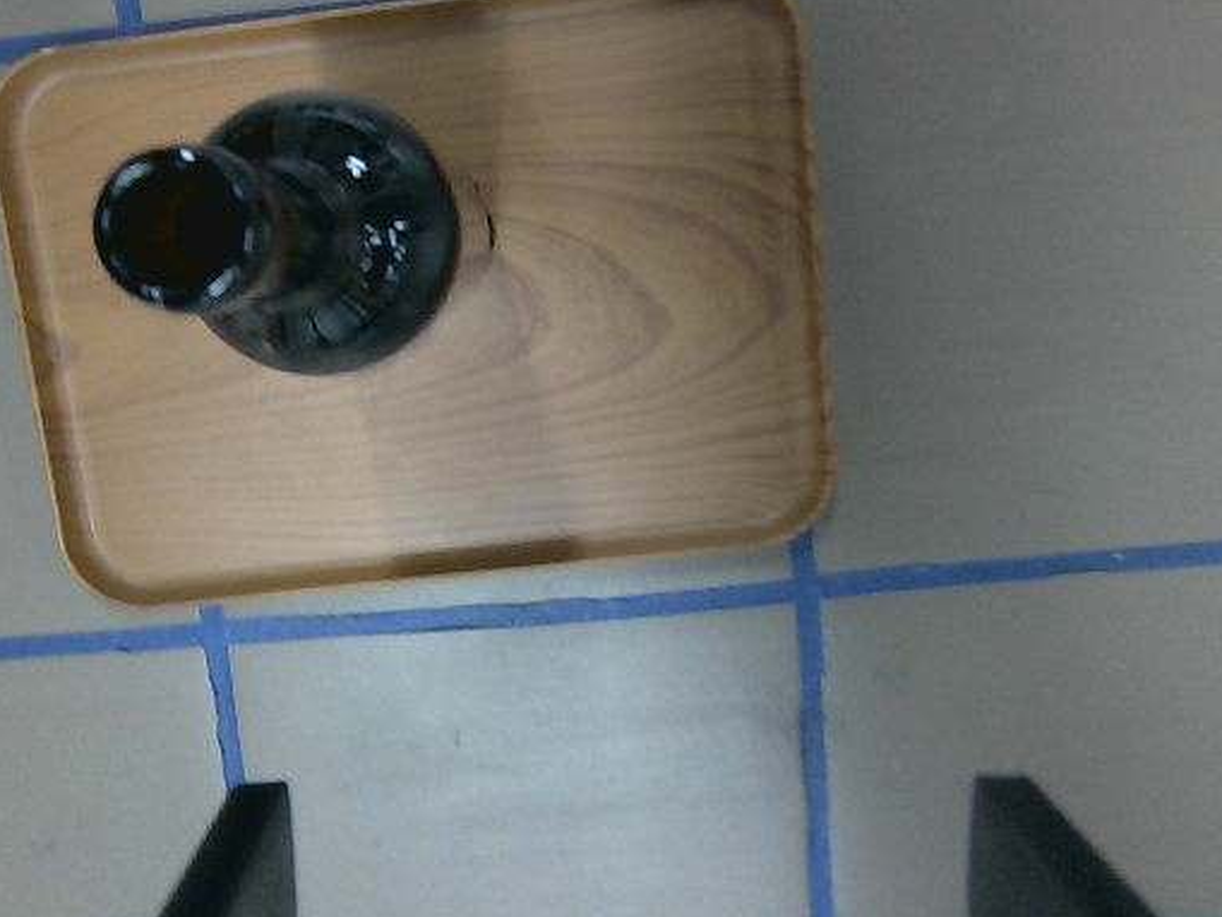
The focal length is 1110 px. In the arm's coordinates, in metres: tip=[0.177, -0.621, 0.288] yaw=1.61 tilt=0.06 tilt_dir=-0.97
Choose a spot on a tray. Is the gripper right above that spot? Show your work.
Tray: at (613, 397)
Spot straight below the gripper: (604, 453)
Error right in the image ~ 0.003 m
Error up in the image ~ 0.023 m
Image right, in the arm's axes = (cos(yaw), sin(yaw)) = (cos(1.61), sin(1.61)) = (-0.039, 0.999)
Image up, in the arm's axes = (-sin(yaw), cos(yaw)) = (-0.999, -0.039)
Move = error right * image right + error up * image up = 0.003 * (-0.039, 0.999) + 0.023 * (-0.999, -0.039) = (-0.023, 0.002) m
Goal = tip + move = (0.177, -0.621) + (-0.023, 0.002) = (0.154, -0.619) m
Length of the move = sqrt((-0.023)**2 + 0.002**2) = 0.023 m
Lined up (within 0.02 m)? 0.023 >= 0.02, so no
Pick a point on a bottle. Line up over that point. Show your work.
Bottle: at (315, 234)
Spot straight below the gripper: (604, 453)
Error right in the image ~ -0.060 m
Error up in the image ~ 0.083 m
Image right, in the arm's axes = (cos(yaw), sin(yaw)) = (cos(1.61), sin(1.61)) = (-0.039, 0.999)
Image up, in the arm's axes = (-sin(yaw), cos(yaw)) = (-0.999, -0.039)
Move = error right * image right + error up * image up = -0.060 * (-0.039, 0.999) + 0.083 * (-0.999, -0.039) = (-0.081, -0.063) m
Goal = tip + move = (0.177, -0.621) + (-0.081, -0.063) = (0.096, -0.684) m
Length of the move = sqrt((-0.081)**2 + (-0.063)**2) = 0.103 m
Lined up before moving (within 0.02 m)? 0.103 >= 0.02, so no
